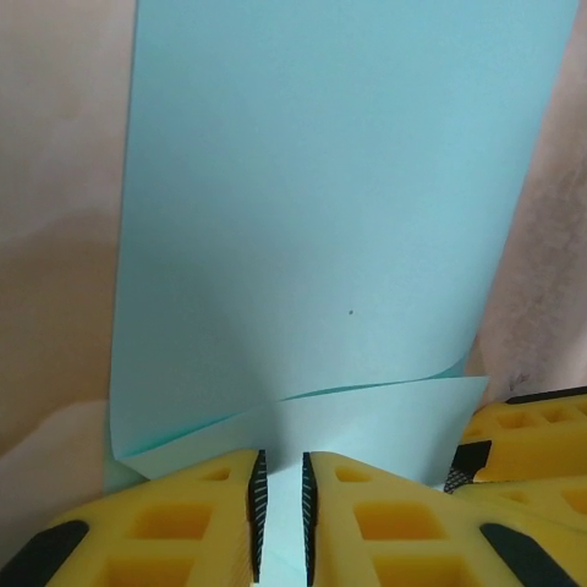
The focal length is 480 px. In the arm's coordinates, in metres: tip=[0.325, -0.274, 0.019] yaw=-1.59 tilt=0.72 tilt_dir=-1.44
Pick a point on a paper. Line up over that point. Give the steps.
Paper: pixel (329, 152)
Spot straight below the gripper: (274, 466)
Error right in the picture: about 0.011 m
Error up in the picture: about 0.059 m
Picture right, in the arm's axes = (cos(yaw), sin(yaw)) = (cos(-1.59), sin(-1.59)) = (-0.019, -1.000)
Picture up, in the arm's axes = (-sin(yaw), cos(yaw)) = (1.000, -0.019)
Move = error right * picture right + error up * picture up = 0.011 * (-0.019, -1.000) + 0.059 * (1.000, -0.019) = (0.059, -0.012) m
New position = tip + move = (0.325, -0.274) + (0.059, -0.012) = (0.384, -0.286) m
Distance to move = sqrt(0.059^2 + (-0.012)^2) = 0.060 m
Lined up before moving (within 0.02 m)? 0.060 >= 0.02, so no
